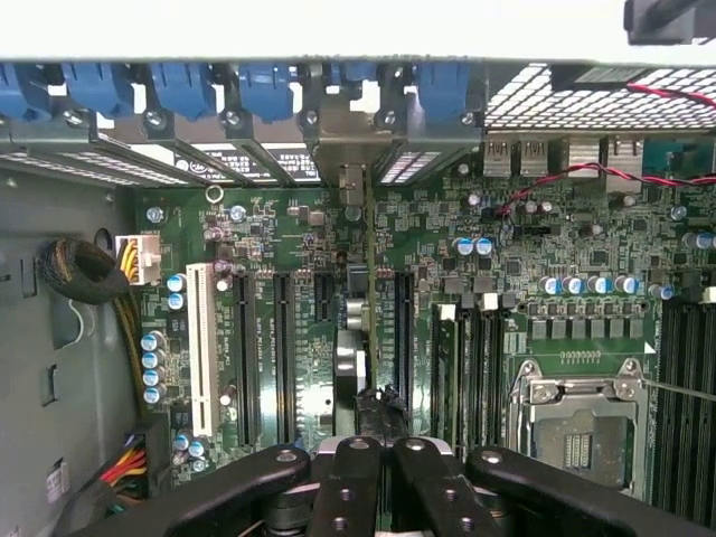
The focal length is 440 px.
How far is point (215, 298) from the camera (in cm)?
22.3
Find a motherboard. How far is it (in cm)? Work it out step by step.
Location: (508, 312)
Edges: (142, 308), (660, 326)
Size in pixels = √((660 − 142)² + (326 − 308)²) = 518 px
Actual size ≈ 27.3 cm
Depth = focal length × actual size ÷ size in pixels = 440 × 27.3 ÷ 518 = 23.2 cm
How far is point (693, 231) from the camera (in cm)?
23.1
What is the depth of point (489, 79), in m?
0.116
